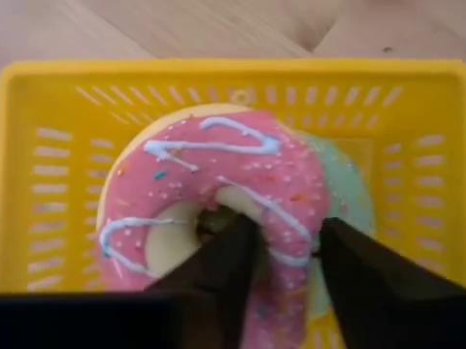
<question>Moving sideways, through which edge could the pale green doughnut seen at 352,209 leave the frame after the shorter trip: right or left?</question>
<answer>right</answer>
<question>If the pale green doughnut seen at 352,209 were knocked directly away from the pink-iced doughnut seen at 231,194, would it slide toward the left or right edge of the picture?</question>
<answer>right</answer>
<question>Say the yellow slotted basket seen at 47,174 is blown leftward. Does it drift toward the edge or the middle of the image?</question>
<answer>the edge</answer>
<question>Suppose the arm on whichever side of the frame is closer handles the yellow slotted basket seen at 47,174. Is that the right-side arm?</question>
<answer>no</answer>
